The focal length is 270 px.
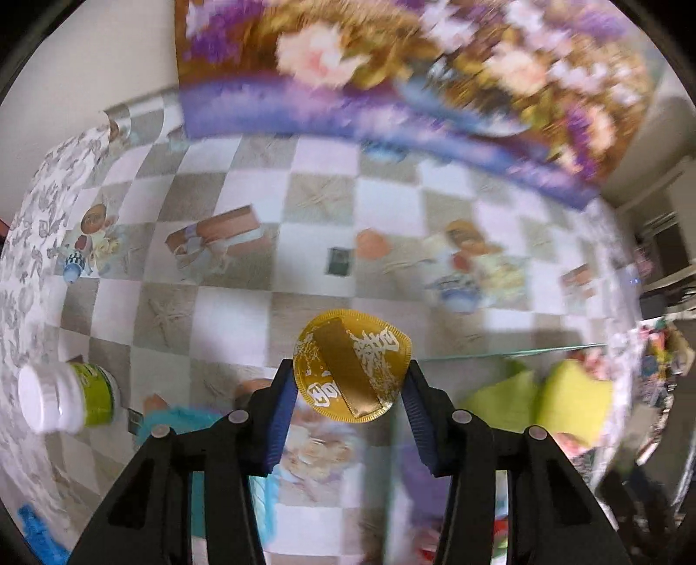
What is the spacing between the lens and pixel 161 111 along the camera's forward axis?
24.1cm

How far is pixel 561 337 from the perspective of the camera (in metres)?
0.26

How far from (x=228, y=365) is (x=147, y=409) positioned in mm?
101

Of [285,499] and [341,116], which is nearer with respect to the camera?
[285,499]

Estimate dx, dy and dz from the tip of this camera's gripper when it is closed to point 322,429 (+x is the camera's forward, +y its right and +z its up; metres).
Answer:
(0.074, -0.020, -0.075)

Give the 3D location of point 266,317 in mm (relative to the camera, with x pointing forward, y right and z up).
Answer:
(220, -68, -16)

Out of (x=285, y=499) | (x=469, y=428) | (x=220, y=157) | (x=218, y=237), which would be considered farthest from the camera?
(x=220, y=157)

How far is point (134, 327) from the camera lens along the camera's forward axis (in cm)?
19.8

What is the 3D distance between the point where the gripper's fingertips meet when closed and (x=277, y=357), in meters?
0.10

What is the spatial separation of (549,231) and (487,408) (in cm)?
27.2

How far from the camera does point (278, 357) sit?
214 mm

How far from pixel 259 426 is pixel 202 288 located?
18.3cm

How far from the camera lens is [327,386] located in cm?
10.8

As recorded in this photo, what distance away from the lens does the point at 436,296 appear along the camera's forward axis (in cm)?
24.4

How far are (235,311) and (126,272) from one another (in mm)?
140

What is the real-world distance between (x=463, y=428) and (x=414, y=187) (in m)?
0.26

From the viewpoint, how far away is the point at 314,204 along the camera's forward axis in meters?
0.25

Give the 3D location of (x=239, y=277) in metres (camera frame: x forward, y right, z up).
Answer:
(0.224, -0.095, 0.018)

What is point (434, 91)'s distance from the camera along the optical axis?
21.4cm

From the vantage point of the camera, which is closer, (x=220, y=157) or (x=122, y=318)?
(x=122, y=318)

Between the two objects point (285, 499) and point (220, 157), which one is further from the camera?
point (220, 157)

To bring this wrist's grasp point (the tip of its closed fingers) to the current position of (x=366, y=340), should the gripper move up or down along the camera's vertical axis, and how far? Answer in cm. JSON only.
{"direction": "up", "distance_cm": 1.8}

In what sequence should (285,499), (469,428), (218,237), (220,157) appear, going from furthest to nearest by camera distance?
1. (220,157)
2. (218,237)
3. (285,499)
4. (469,428)

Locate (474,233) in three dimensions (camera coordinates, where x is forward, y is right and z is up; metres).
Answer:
(0.268, 0.142, 0.073)

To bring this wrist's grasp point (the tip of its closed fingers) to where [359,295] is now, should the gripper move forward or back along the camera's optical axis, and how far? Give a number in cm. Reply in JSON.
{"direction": "forward", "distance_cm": 10.4}

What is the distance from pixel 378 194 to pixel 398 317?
0.13 meters

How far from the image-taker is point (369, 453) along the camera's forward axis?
0.20 metres
